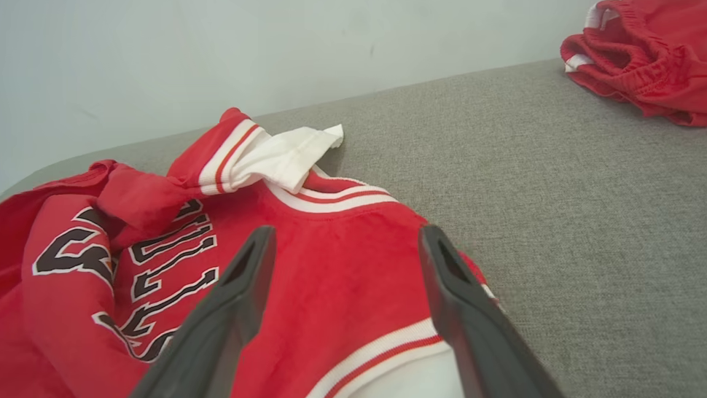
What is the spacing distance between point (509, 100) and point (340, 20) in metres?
0.288

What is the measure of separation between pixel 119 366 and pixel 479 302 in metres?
0.163

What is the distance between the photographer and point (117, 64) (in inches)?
22.36

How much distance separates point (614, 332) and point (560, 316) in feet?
0.064

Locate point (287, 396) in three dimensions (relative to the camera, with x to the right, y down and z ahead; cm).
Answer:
(-2.6, 7.9, 14.3)

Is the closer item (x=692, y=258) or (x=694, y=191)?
(x=692, y=258)

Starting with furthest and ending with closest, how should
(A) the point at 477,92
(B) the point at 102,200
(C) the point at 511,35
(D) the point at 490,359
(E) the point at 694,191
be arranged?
(C) the point at 511,35
(A) the point at 477,92
(B) the point at 102,200
(E) the point at 694,191
(D) the point at 490,359

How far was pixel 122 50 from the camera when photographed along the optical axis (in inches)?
21.63

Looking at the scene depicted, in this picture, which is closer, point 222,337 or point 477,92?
point 222,337

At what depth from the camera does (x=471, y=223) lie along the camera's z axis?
0.190 meters

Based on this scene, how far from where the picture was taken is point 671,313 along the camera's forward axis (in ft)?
0.437

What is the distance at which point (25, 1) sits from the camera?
0.523 meters

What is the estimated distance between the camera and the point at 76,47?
1.838ft

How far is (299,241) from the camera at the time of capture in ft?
0.644

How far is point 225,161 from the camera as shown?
0.713 ft

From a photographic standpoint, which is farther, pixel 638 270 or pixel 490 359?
pixel 638 270

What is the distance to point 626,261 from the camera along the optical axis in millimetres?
153

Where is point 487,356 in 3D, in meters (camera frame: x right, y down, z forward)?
(0.026, 0.030, 0.067)

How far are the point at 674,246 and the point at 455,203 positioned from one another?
0.328 ft

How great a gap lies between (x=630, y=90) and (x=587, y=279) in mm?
133

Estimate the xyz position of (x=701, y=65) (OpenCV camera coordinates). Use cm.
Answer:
(19.1, -7.4, 18.5)

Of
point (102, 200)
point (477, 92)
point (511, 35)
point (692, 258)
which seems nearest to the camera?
point (692, 258)

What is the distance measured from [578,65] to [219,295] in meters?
0.301
